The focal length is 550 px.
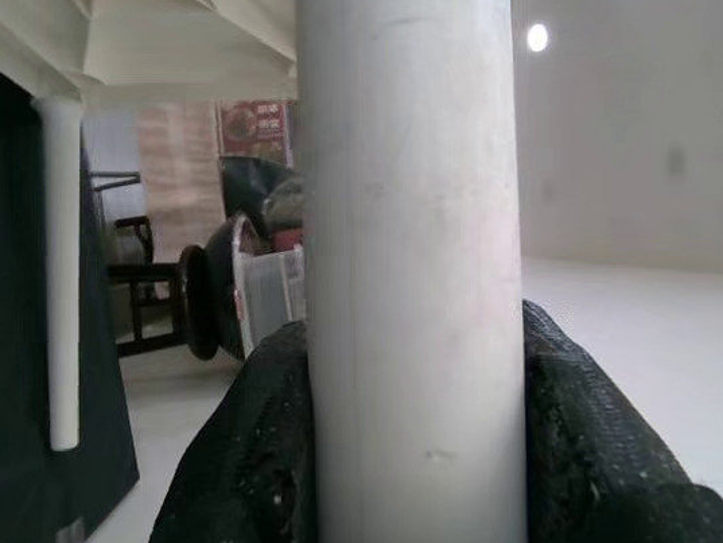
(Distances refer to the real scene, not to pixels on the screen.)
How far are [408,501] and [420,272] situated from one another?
27 millimetres

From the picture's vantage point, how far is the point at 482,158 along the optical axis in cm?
6.5

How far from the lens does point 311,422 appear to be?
7.0cm

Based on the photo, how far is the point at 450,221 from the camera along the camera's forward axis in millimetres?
64

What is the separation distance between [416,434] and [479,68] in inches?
1.72

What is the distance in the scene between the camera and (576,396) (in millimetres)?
65

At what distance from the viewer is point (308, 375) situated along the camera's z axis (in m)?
0.07

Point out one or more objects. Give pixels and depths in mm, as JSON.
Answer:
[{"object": "white leg", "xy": [411, 251], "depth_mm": 64}]

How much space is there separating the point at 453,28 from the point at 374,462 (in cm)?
5.1

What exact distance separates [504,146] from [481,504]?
0.140 feet

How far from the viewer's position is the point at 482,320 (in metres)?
0.07

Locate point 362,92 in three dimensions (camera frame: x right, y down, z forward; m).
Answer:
(0.000, -0.021, 0.064)

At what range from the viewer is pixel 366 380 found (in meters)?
0.07

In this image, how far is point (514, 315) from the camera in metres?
0.07

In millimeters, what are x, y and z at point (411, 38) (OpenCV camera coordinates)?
(6, -27, 63)
